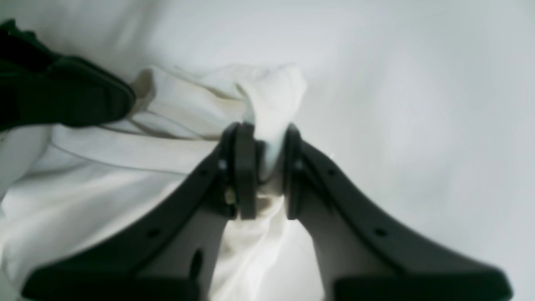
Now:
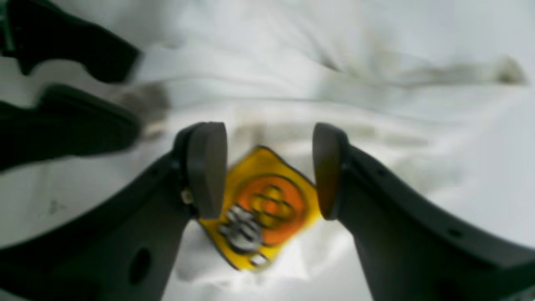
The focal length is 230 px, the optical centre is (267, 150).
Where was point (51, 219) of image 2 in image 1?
out of view
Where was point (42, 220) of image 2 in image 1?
out of view
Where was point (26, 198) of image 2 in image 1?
out of view
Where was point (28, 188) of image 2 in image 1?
out of view
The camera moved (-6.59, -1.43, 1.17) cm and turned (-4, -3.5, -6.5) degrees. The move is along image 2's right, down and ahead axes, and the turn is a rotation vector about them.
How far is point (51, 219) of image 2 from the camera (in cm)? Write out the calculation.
Same point in image 1: out of view, so can't triangulate
Depth by eye: about 22.8 cm
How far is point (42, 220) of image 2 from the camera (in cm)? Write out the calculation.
Same point in image 1: out of view, so can't triangulate
Depth by eye: about 22.8 cm
